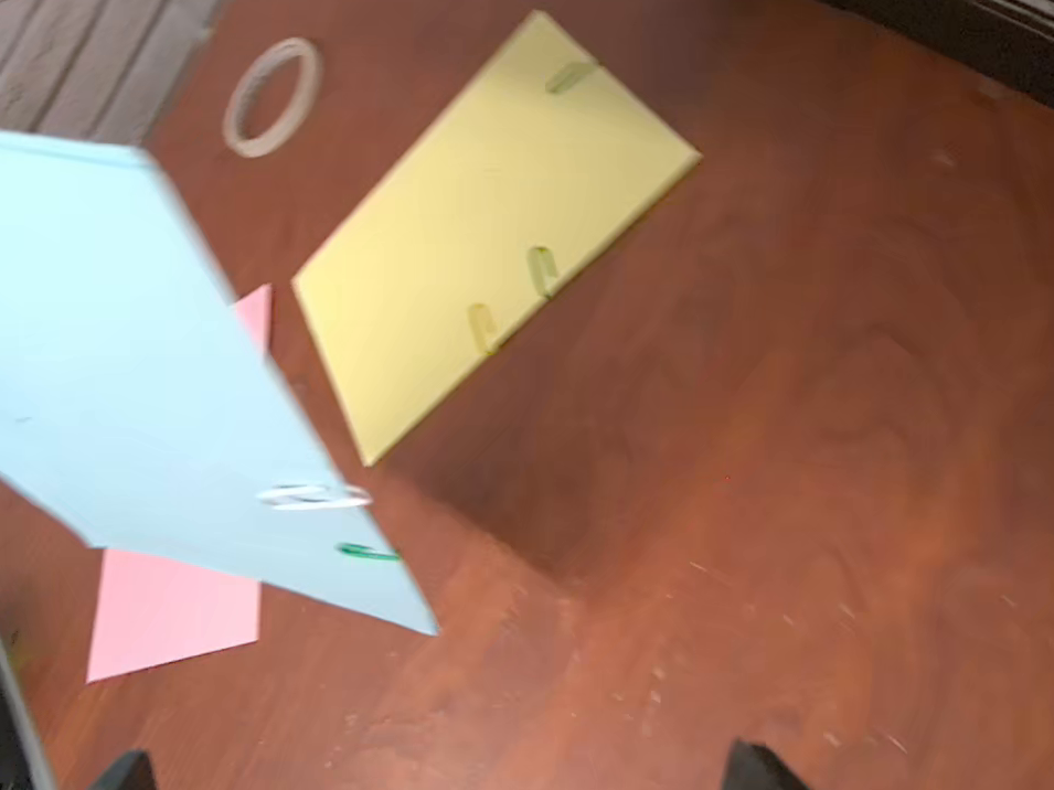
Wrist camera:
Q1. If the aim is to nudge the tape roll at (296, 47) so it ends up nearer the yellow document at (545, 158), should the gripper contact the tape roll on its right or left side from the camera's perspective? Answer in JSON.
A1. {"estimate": "left"}

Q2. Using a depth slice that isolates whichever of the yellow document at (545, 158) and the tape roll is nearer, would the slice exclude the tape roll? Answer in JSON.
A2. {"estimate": "yes"}

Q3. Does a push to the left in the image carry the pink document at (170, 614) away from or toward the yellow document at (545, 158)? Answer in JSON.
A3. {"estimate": "away from"}

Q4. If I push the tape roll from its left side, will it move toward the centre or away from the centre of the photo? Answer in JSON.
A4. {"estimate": "toward the centre"}

